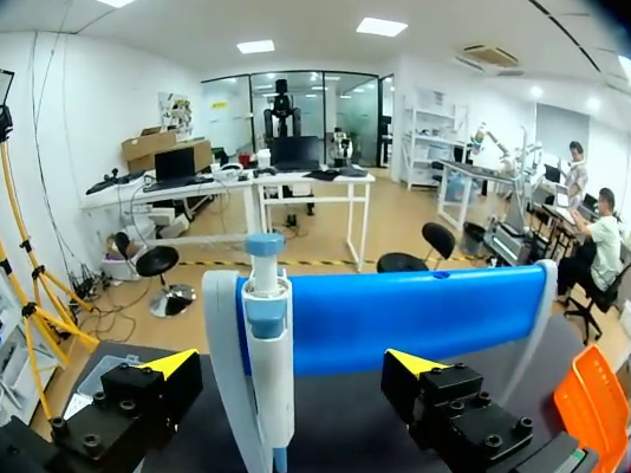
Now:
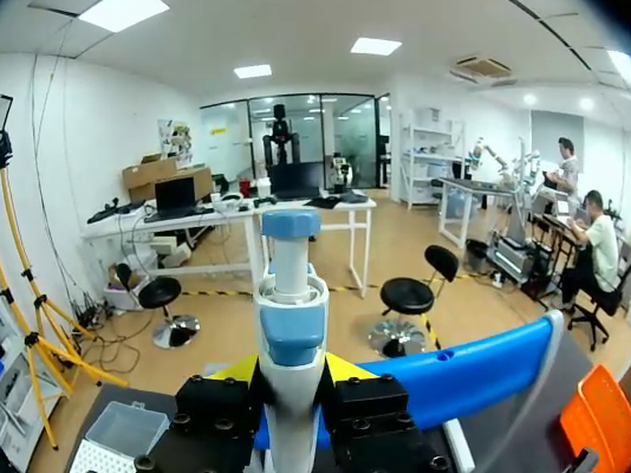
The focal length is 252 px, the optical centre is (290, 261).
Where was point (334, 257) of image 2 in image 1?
[332, 230]
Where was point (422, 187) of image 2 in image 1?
[422, 168]
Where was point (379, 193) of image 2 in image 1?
[379, 172]
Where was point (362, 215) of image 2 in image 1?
[361, 189]
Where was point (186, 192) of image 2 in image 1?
[185, 162]
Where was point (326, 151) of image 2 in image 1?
[327, 129]
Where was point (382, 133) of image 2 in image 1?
[384, 113]
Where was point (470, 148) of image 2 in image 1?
[473, 133]
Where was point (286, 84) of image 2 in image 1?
[289, 60]
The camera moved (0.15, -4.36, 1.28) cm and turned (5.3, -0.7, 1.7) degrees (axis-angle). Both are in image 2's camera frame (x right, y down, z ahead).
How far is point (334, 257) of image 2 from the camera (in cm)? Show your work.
In image 1: (332, 230)
Lens distortion: small
With the camera's turn undone = (332, 230) rotated by (-5.3, 0.7, -1.7) degrees = (334, 252)
Shift in y = 252 - 257 = -5 px, too small to triangulate
Estimated depth ~ 254.7 cm
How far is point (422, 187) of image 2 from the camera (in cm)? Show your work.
In image 1: (422, 168)
Lens distortion: too large to triangulate
Estimated depth ~ 377.5 cm
